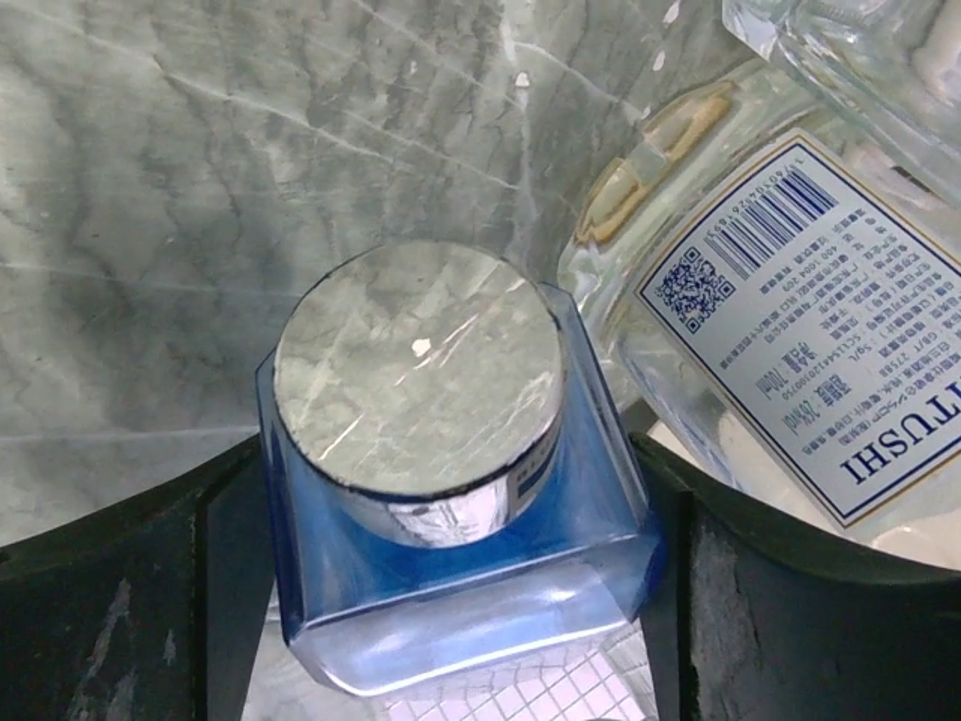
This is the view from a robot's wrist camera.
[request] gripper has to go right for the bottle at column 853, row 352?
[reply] Yes.
